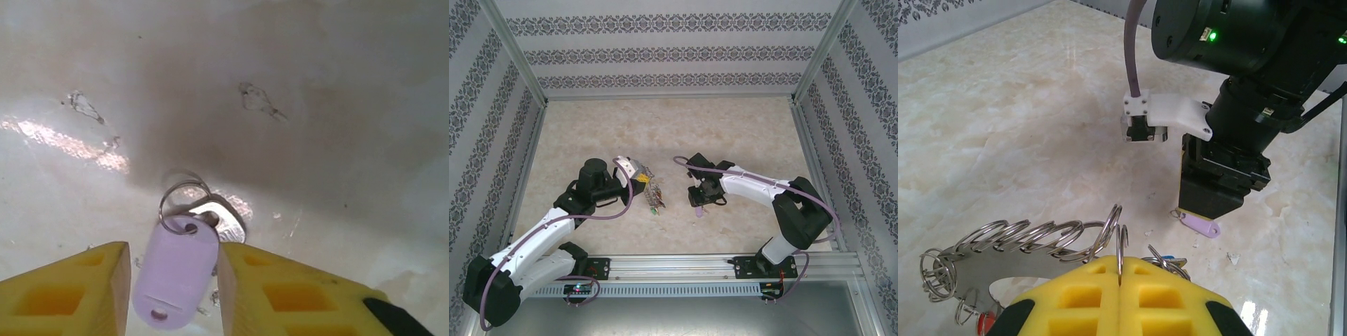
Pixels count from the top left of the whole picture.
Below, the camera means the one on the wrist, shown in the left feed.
Query: What's the approach-axis offset to the lilac key at (174, 271) from the fingertips in cm? Round it. Return JSON.
Result: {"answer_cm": 2}
Query: Are you pointing at the lilac key at (174, 271) closely enough that the miss is under 1cm? Return JSON.
Result: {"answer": false}
